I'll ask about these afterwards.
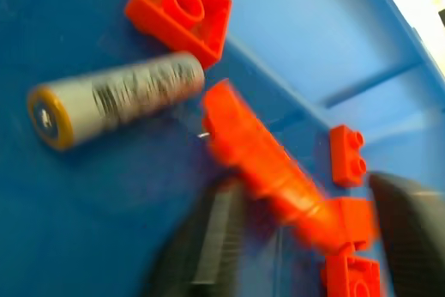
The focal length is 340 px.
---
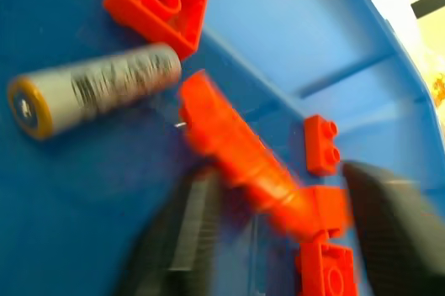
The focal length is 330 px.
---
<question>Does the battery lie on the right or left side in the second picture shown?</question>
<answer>left</answer>
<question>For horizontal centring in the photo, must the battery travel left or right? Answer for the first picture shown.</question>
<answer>right</answer>
